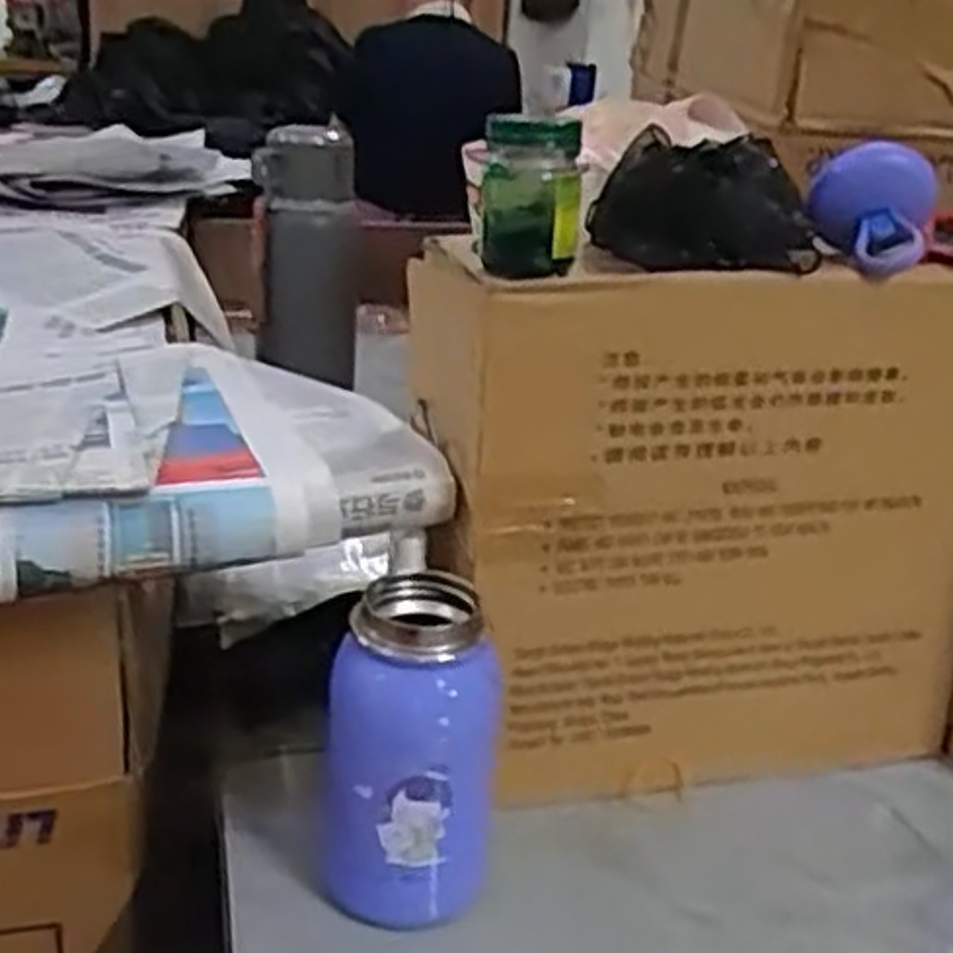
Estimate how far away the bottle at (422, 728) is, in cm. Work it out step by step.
Opposite edges: (425, 570), (400, 930)
Real size: about 15.6 cm
Apparent size = sqrt((425 - 400)^2 + (930 - 570)^2) = 361 px
Focal length: about 1250 px
Depth = focal length * real size / apparent size = 1250 * 15.6 / 361 = 54.0 cm
